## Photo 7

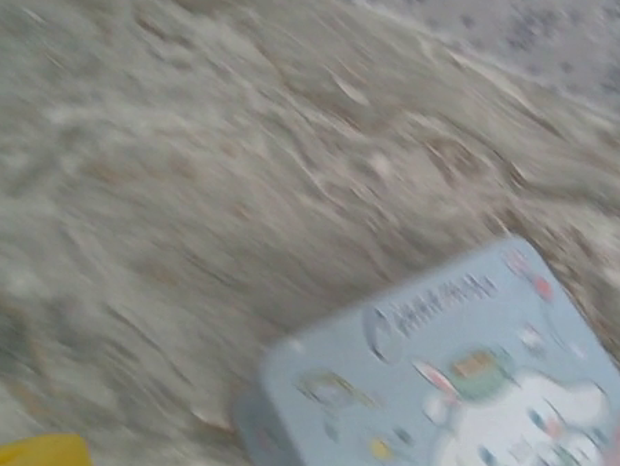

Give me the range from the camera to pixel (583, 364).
10.3 in
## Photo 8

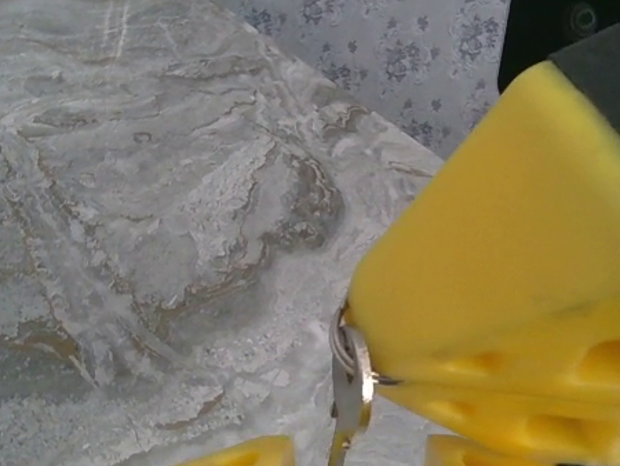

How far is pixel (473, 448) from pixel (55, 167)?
13.6 in
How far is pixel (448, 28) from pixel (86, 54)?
13.6 in
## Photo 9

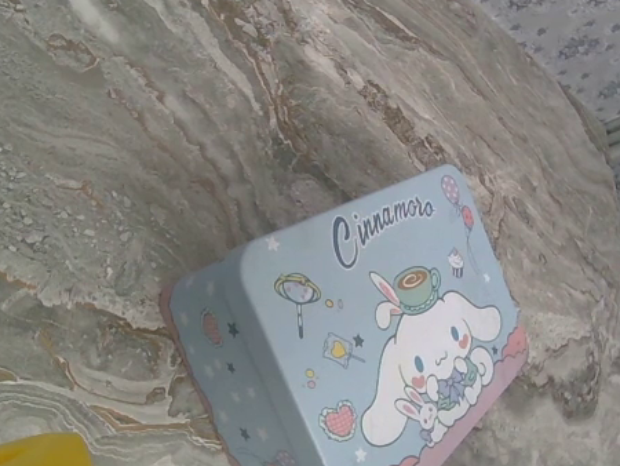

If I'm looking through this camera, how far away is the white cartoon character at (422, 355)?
9.9 in
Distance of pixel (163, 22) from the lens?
12.0 in
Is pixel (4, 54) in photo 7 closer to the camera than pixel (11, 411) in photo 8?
No
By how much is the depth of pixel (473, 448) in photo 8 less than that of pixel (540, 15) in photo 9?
21.2 in
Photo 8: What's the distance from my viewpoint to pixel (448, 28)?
22.0 in
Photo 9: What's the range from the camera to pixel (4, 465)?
3.1 in
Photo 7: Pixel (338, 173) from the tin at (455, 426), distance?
8.0 in
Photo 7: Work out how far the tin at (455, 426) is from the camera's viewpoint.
8.7 in
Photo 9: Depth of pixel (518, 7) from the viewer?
24.0 in
